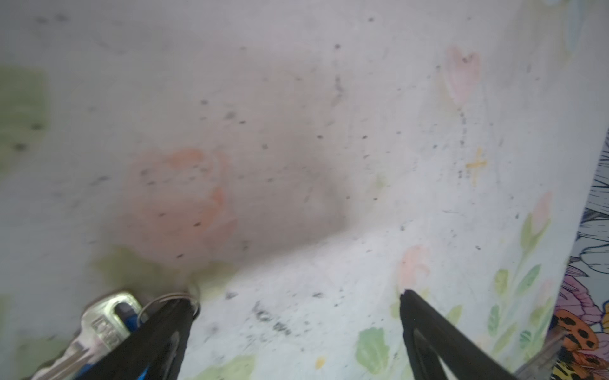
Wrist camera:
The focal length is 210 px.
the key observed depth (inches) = 3
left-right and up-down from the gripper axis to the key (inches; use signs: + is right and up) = [-3, 0]
